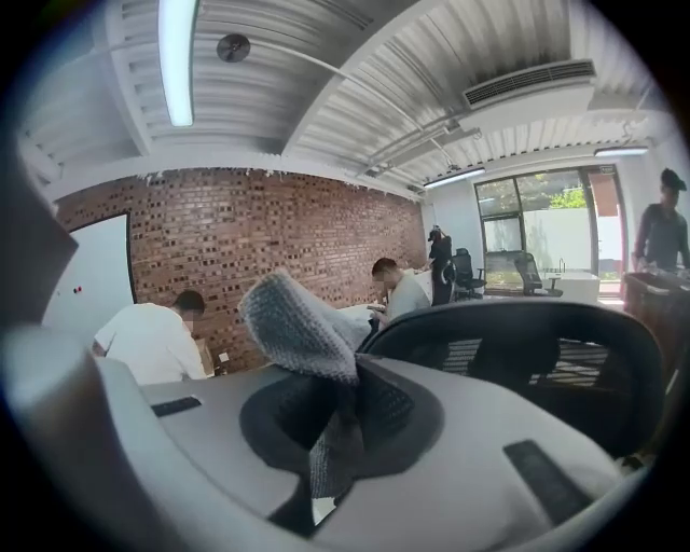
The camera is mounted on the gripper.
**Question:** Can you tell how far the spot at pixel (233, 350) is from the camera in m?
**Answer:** 1.42

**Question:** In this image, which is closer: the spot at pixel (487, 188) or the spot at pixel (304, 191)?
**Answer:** spot at pixel (304, 191)

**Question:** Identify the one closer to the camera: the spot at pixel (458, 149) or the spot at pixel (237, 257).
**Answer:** spot at pixel (237, 257)

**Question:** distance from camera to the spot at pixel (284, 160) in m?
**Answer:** 1.72

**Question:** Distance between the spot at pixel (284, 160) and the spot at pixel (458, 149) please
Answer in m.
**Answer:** 2.69

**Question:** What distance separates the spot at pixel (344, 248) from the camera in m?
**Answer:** 2.29

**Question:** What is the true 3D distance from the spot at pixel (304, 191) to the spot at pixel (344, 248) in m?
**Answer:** 0.94

